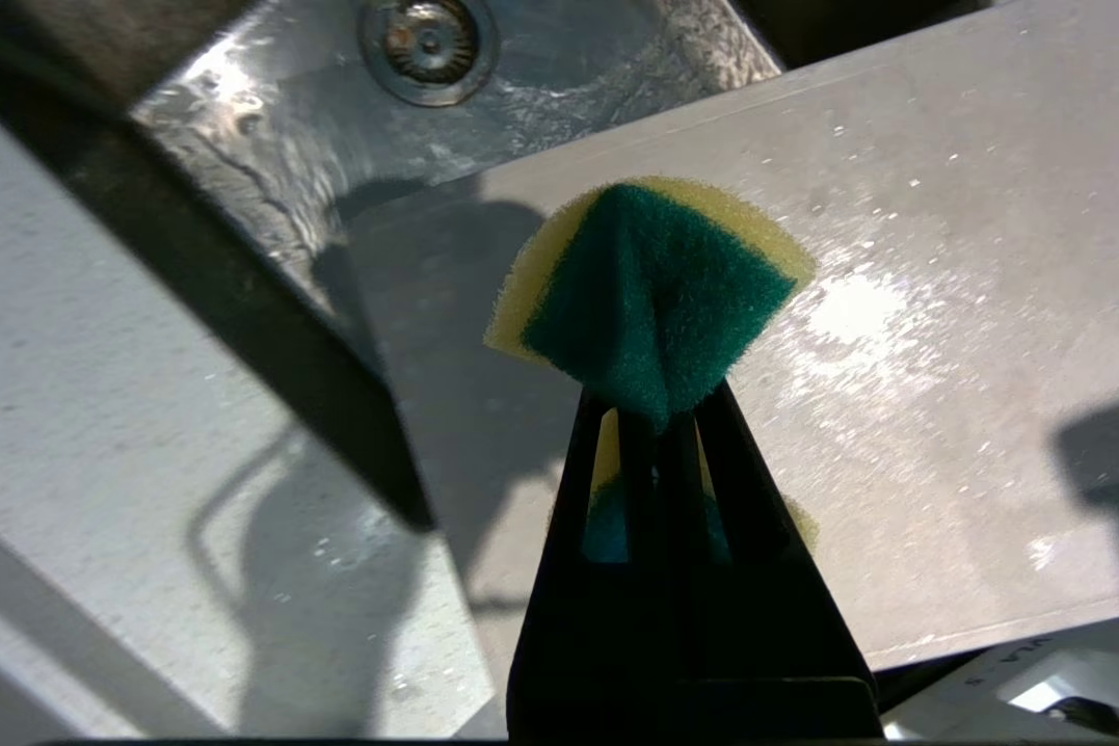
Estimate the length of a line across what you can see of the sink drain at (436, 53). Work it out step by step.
Actual size ≈ 11.8 cm
Edges: (363, 53), (496, 53)
Size in the image = 496 − 363 = 133 px
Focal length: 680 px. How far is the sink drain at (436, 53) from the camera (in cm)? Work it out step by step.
Depth = focal length × actual size ÷ size in the image = 680 × 11.8 ÷ 133 = 60.3 cm
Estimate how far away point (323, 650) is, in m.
0.400
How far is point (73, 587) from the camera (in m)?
0.377
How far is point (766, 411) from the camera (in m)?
0.284
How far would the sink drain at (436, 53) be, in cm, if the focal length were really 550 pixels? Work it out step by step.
Depth = focal length × actual size ÷ size in the image = 550 × 11.8 ÷ 133 = 48.8 cm
